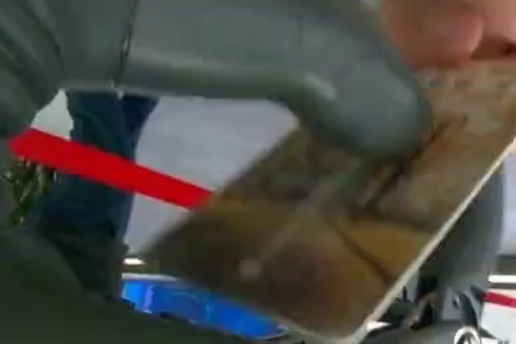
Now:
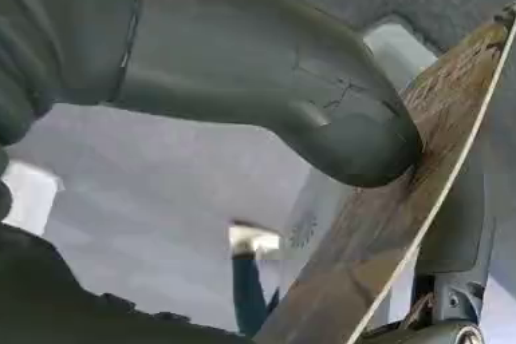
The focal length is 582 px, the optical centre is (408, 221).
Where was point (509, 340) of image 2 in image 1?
out of view
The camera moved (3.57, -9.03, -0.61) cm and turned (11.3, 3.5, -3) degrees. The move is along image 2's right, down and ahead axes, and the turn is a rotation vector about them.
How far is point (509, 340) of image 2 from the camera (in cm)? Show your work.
In image 1: out of view, so can't triangulate
Estimated depth ~ 363.1 cm
